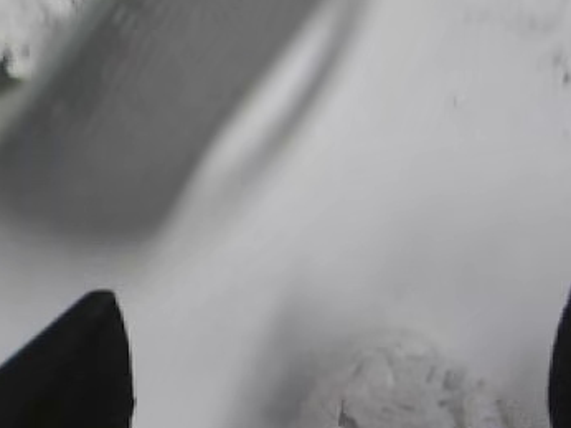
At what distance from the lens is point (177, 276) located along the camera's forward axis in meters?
0.202

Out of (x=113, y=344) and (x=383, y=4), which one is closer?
(x=113, y=344)

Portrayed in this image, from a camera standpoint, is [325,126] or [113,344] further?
[325,126]

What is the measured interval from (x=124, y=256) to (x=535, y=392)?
0.105m

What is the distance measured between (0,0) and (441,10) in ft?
0.345

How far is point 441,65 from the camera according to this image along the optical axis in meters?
0.198

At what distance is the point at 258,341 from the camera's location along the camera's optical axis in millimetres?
200

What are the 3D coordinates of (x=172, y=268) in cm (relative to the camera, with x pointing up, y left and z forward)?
(-1.3, 2.8, 20.2)

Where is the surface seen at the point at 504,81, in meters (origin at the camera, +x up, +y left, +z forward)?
(0.033, -0.054, 0.196)

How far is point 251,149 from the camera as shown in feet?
0.660

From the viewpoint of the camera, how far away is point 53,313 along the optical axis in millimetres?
205

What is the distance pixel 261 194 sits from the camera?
20.1cm

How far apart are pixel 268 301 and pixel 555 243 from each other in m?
0.072

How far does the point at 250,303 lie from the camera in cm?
20.0

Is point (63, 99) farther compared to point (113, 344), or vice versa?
point (63, 99)

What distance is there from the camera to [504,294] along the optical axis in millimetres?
195

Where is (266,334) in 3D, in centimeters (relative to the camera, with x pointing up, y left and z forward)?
(-2.9, 0.4, 20.0)

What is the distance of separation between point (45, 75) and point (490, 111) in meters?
0.107

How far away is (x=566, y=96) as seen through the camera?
7.66 inches

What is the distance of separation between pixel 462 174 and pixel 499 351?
0.144ft
